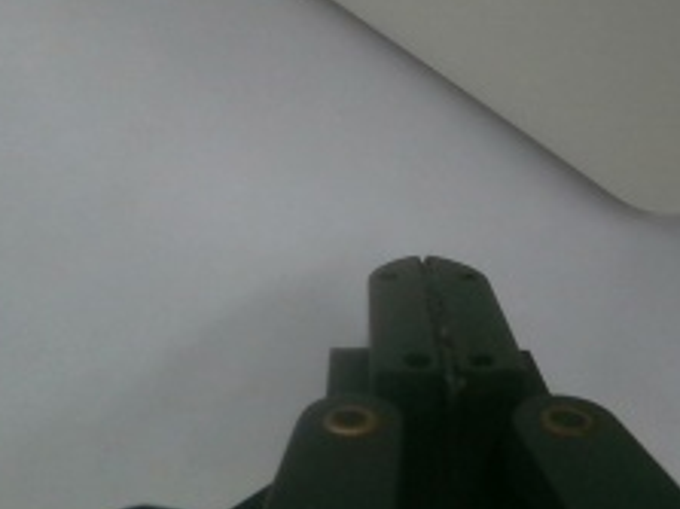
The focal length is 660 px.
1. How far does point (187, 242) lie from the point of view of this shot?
0.115 meters
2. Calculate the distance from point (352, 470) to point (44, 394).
0.058 meters
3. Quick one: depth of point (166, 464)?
0.098 meters
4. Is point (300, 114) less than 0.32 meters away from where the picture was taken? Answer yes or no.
yes
